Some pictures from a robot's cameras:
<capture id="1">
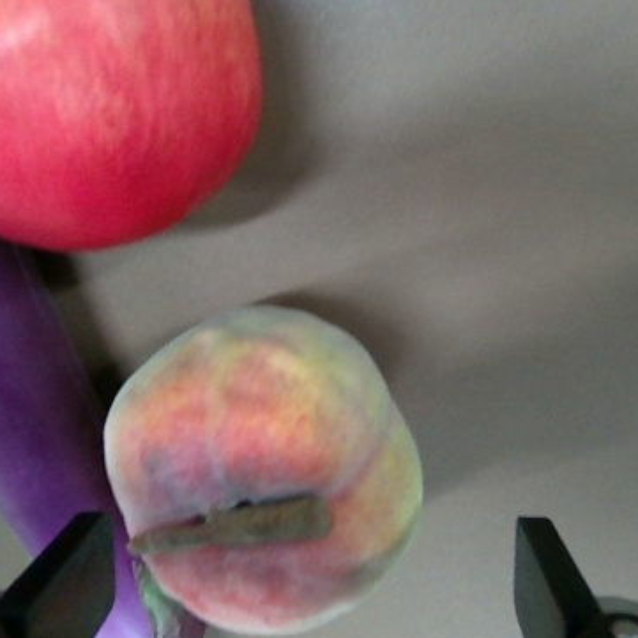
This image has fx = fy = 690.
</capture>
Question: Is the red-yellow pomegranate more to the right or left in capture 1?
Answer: left

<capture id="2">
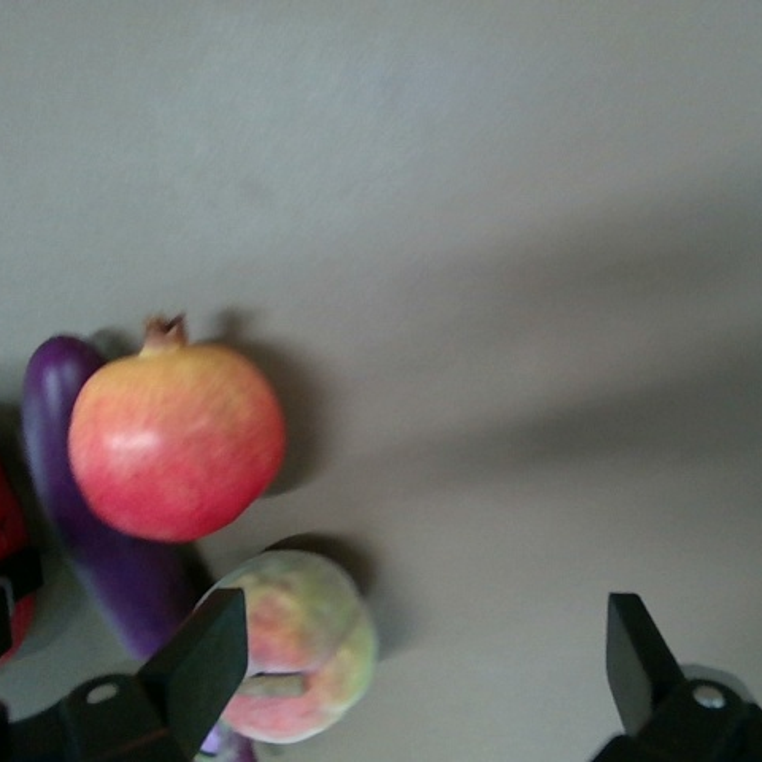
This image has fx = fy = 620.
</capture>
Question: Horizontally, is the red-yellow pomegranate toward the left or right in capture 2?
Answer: left

